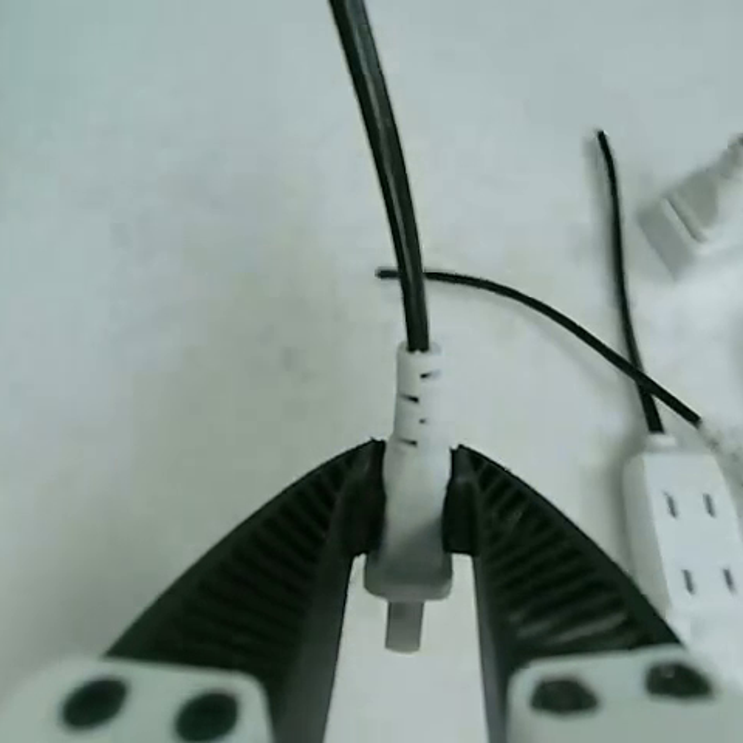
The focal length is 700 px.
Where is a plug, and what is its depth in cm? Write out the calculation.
Location: (694, 571)
Endpoints: (654, 435), (708, 621)
Apparent size = sqrt((708 - 654)^2 + (621 - 435)^2) = 194 px
True size ≈ 5.9 cm
Distance = focal length * true size / apparent size = 700 * 5.9 / 194 = 21.3 cm
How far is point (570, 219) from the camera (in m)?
0.290
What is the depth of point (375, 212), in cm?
29.0
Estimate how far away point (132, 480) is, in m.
0.236
